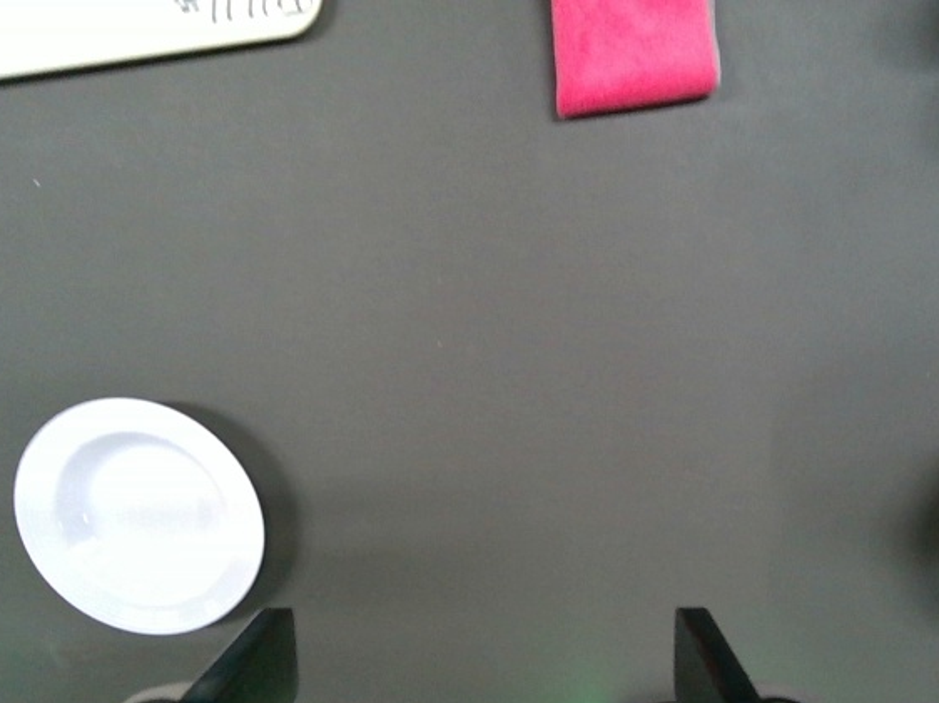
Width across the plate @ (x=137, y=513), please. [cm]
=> 22.4
